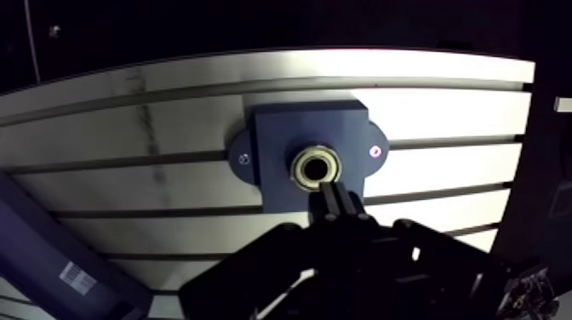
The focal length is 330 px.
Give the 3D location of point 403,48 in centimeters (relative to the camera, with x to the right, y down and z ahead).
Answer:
(9.5, -8.4, 21.4)

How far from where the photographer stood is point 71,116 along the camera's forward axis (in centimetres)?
22.4

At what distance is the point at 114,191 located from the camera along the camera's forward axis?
0.835 ft

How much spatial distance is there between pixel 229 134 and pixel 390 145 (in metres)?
0.13

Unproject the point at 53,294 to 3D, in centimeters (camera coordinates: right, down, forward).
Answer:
(-26.6, 15.8, 30.5)

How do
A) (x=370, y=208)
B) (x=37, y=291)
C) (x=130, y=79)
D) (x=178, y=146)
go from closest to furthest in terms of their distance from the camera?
(x=130, y=79) → (x=178, y=146) → (x=370, y=208) → (x=37, y=291)

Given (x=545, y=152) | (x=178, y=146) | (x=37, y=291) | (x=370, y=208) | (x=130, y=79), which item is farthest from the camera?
(x=545, y=152)

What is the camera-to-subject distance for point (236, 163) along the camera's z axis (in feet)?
0.77

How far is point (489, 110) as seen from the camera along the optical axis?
0.23 meters

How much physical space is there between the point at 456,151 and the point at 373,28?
12.6 centimetres

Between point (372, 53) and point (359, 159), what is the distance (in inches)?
2.99

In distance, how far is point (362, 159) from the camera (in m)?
0.22

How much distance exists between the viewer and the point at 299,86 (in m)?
0.23

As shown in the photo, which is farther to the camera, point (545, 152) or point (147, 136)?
point (545, 152)

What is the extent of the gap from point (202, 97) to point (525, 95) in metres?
0.28

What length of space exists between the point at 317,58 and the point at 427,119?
3.97 inches

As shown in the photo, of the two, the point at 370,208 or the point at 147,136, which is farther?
the point at 370,208

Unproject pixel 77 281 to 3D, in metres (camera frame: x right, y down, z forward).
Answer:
(-0.215, 0.129, 0.294)

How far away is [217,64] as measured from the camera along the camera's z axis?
21.4 cm

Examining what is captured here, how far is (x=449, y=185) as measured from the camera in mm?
262

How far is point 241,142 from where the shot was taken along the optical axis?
0.755 feet

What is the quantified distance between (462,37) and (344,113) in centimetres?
12.1

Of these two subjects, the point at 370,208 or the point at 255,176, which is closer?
the point at 255,176
